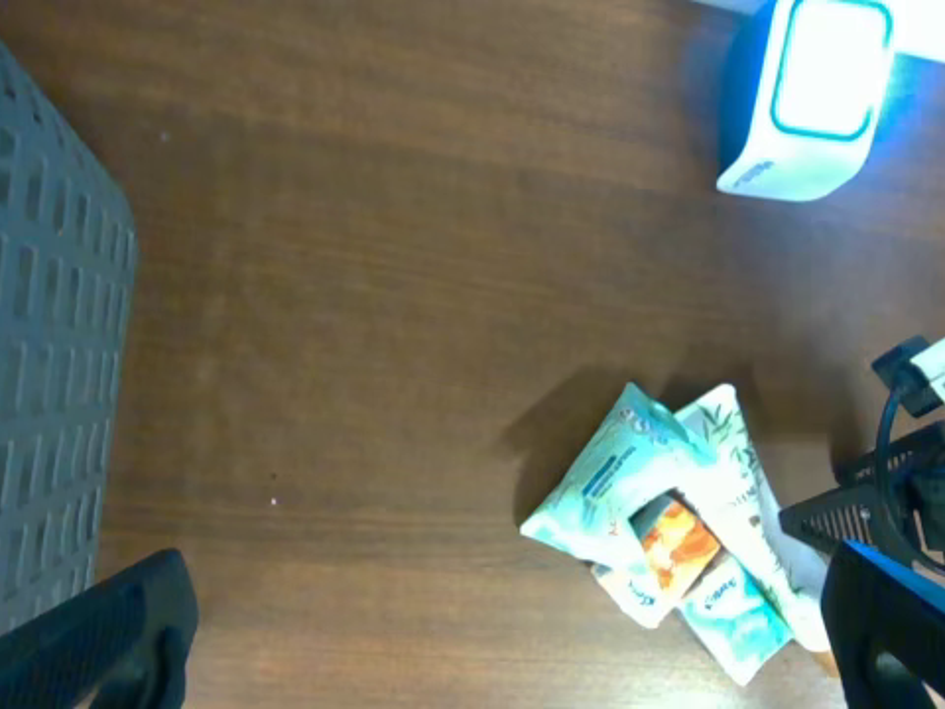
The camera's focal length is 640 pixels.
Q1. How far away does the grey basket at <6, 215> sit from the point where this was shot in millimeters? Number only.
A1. 222

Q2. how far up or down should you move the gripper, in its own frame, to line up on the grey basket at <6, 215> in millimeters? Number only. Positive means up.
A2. +19

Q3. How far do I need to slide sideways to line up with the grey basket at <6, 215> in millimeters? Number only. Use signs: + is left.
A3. +178

